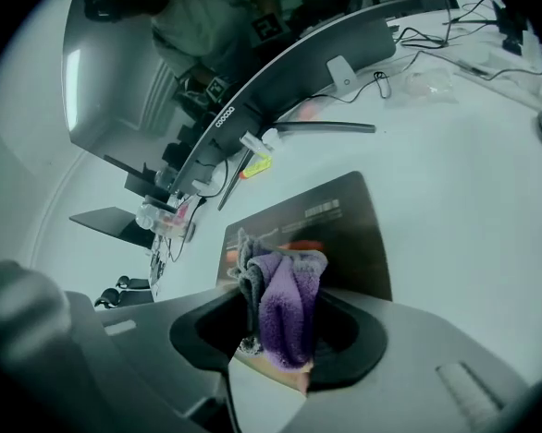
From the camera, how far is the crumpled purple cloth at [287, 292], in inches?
It's about 3.0 inches away.
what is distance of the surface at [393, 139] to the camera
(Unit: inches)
About 4.0 inches.
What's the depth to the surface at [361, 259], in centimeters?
I'd estimate 9.3 centimeters.
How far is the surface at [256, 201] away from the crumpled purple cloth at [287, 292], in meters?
Best guess: 0.170 meters.
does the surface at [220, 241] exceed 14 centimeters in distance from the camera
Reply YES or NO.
YES
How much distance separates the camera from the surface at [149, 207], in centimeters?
I'd estimate 34.4 centimeters.
